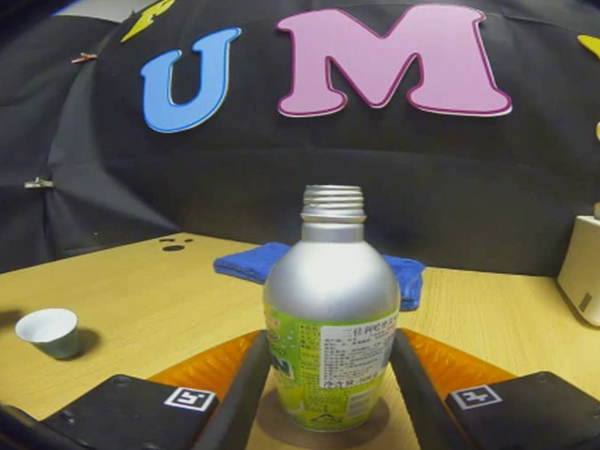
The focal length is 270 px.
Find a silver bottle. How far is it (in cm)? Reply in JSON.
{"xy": [329, 287], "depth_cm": 10.4}
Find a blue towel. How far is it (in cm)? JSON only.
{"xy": [245, 264], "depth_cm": 36.6}
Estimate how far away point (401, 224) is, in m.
0.450
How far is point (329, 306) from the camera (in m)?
0.101
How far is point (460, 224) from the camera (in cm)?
41.2
